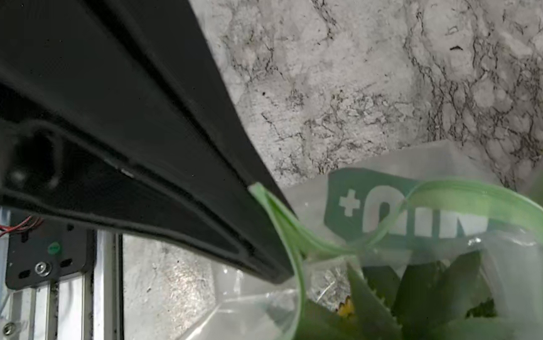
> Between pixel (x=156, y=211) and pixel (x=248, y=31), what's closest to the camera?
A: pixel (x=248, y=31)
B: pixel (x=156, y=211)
B
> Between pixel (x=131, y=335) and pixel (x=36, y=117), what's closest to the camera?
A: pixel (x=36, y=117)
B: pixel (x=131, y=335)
A
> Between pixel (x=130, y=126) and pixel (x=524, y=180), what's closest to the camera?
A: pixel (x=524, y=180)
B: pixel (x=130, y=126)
B
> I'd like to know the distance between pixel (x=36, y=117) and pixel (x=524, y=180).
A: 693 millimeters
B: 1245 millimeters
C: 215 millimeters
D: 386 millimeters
D
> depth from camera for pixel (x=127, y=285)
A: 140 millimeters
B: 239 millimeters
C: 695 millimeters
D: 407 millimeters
D
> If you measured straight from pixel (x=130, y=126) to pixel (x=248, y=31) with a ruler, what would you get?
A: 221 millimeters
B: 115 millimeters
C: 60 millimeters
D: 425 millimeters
D
